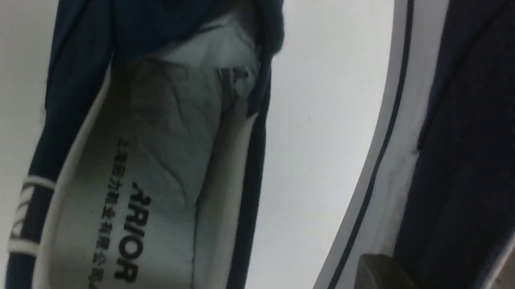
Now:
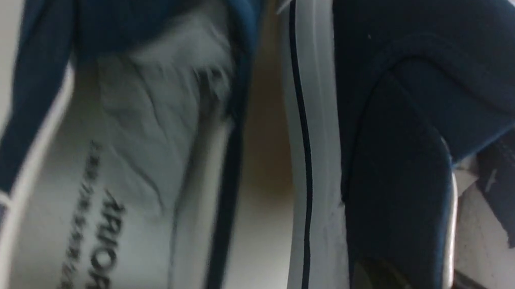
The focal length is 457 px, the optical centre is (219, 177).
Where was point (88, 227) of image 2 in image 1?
[117, 218]
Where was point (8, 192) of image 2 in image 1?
[53, 178]
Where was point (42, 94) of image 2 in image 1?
[81, 90]
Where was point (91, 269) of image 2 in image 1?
[119, 257]
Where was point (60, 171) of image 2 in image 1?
[91, 167]
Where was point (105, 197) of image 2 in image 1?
[133, 191]
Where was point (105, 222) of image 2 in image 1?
[133, 214]
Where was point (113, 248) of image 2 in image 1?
[140, 237]
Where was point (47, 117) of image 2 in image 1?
[86, 111]
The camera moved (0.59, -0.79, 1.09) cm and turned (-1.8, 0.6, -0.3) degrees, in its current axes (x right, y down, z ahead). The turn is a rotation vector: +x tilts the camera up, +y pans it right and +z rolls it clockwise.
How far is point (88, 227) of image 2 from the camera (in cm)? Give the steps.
In image 1: (117, 218)
Lens distortion: small
With the camera's turn undone = (117, 218) rotated by (1.8, -0.6, 0.3) degrees = (112, 203)
Parallax in x = 112 - 88 = 24 px
Pixels from centre = 112 - 219 = -107 px
Depth = (focal length * move right - pixels from centre * move ahead) / parallax = (457 * 0.59 - (-107) * 1.09) / 24 = (269.63 - (-116.63)) / 24 = 386.26 / 24 = 16.1 cm
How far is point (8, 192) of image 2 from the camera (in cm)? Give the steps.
In image 1: (53, 178)
Lens distortion: small
With the camera's turn undone = (53, 178) rotated by (1.8, -0.6, 0.3) degrees = (48, 163)
Parallax in x = 48 - 8 = 40 px
Pixels from centre = 48 - 219 = -171 px
Depth = (focal length * move right - pixels from centre * move ahead) / parallax = (457 * 0.59 - (-171) * 1.09) / 40 = (269.63 - (-186.39)) / 40 = 456.02 / 40 = 11.4 cm
